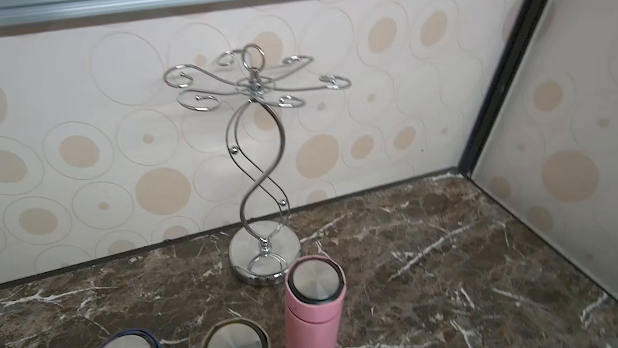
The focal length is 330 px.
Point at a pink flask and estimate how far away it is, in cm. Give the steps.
Pixel: (315, 283)
Edges: (286, 327), (338, 327)
Apparent size = 338 - 286 = 52 px
True size ~ 5.7 cm
Depth = focal length * true size / apparent size = 330 * 5.7 / 52 = 36.2 cm
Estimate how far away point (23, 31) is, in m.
0.431
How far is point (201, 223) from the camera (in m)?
0.722
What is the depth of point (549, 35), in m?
0.637
